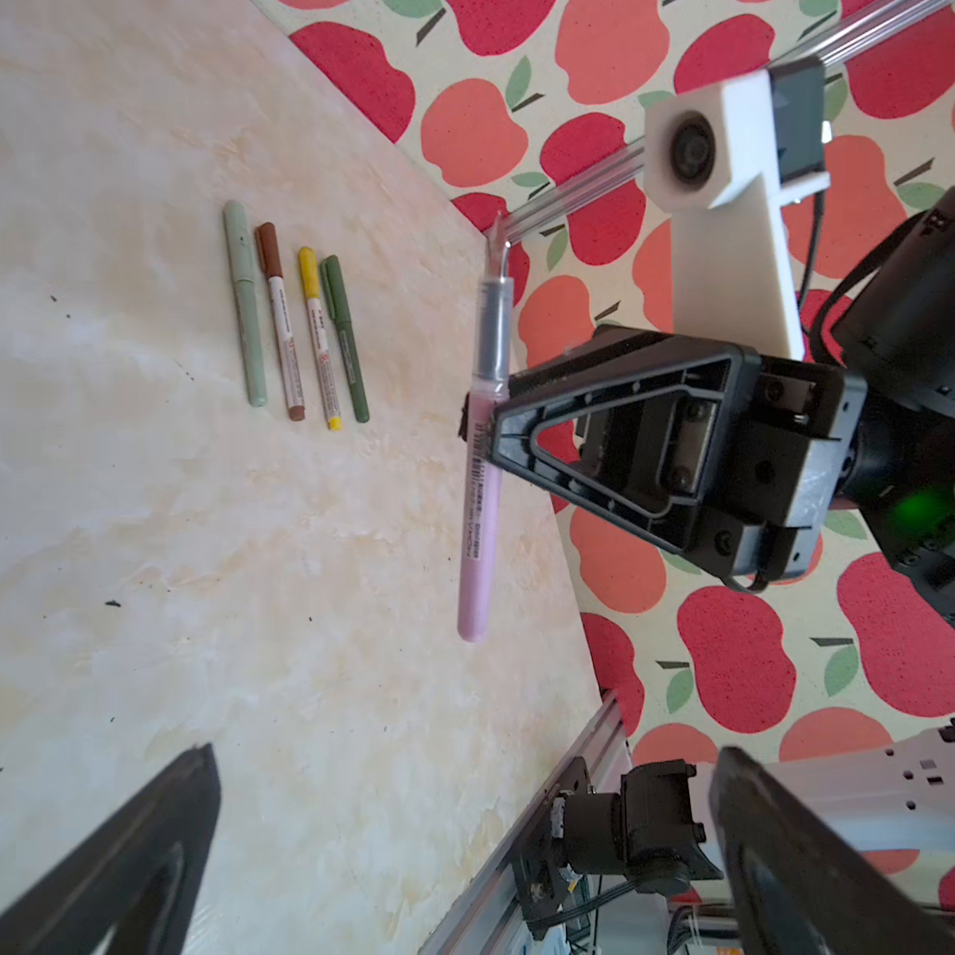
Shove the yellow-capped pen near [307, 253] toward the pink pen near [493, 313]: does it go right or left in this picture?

Right.

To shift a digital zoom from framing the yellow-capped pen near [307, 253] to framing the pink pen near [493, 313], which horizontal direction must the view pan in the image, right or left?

Right.

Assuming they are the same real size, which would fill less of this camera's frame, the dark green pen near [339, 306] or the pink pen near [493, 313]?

The dark green pen.

